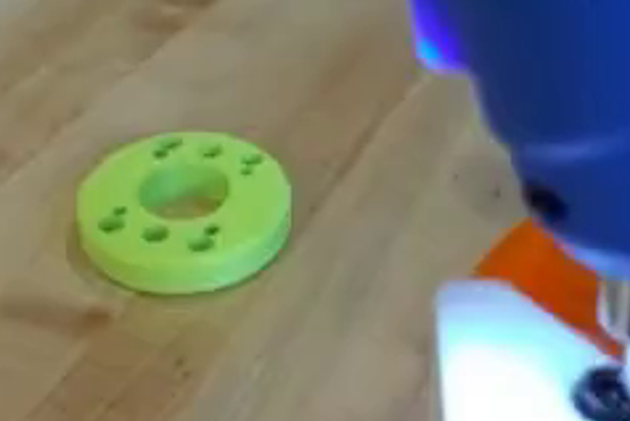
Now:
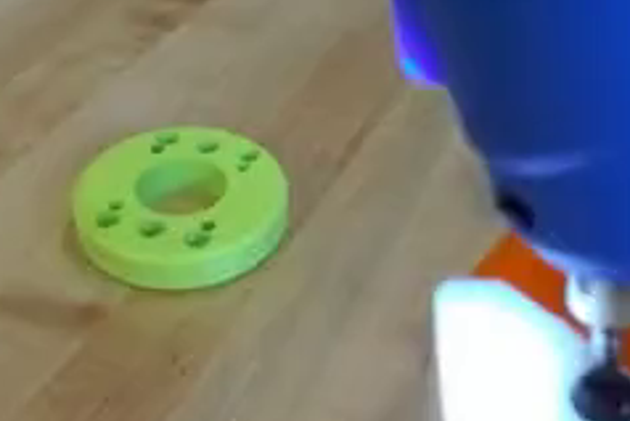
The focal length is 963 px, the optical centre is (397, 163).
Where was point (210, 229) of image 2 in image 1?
[213, 233]
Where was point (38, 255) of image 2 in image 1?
[42, 260]
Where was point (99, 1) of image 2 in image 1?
[102, 6]
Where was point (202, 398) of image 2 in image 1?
[206, 402]
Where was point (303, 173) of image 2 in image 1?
[305, 177]
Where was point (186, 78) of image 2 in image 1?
[189, 82]
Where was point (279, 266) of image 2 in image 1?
[282, 269]
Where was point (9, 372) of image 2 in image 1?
[13, 376]
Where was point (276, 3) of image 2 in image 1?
[278, 7]
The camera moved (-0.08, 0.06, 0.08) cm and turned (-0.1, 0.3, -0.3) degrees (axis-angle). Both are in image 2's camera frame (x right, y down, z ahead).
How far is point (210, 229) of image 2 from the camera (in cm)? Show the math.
Same point in image 1: (213, 233)
Lens distortion: small
With the camera's turn undone = (213, 233) rotated by (0.1, -0.3, 0.3) degrees = (207, 230)
Disparity in x = 207 - 210 = -3 px, too small to triangulate
Depth ≈ 38.9 cm
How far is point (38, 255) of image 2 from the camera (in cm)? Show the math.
Same point in image 1: (42, 260)
Lens distortion: small
With the camera's turn undone = (42, 260) rotated by (0.1, -0.3, 0.3) degrees = (36, 257)
Disparity in x = 36 - 38 = -2 px, too small to triangulate
Depth ≈ 39.3 cm
